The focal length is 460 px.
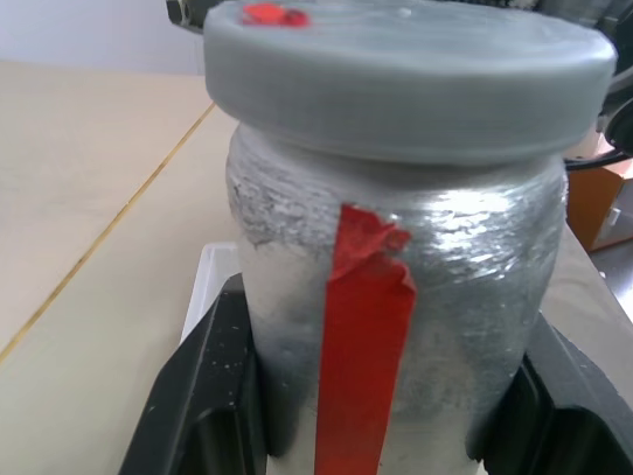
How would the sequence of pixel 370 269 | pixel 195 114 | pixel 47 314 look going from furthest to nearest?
pixel 195 114 → pixel 47 314 → pixel 370 269

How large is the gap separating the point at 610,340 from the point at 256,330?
29.3cm

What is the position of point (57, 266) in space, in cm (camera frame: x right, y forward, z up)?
(-17.3, 30.6, -2.0)

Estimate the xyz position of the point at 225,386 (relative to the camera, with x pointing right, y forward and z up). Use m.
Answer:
(-0.012, 0.061, -0.020)

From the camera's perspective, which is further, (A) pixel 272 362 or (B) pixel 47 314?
(B) pixel 47 314

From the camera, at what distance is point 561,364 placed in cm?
6.5

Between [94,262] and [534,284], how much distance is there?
1.020ft

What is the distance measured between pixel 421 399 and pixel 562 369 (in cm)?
2.2

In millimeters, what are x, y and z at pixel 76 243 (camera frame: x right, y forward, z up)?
(-171, 326, -4)

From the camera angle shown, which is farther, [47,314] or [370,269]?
[47,314]

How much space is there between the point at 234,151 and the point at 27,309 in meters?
0.272

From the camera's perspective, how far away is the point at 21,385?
23.2 cm

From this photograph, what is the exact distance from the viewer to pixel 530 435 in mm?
63

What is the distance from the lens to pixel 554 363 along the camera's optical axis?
6.5 cm

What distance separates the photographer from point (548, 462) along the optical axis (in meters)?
0.063

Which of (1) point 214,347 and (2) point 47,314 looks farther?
(2) point 47,314

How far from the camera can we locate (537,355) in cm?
6.6

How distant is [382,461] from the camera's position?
6.6 cm

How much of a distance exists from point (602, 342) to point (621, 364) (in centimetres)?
1.7

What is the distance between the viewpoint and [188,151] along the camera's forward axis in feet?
1.490

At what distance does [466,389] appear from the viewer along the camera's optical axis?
6.1 centimetres

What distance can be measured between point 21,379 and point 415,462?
0.789 ft

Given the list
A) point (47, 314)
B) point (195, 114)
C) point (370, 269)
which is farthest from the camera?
point (195, 114)
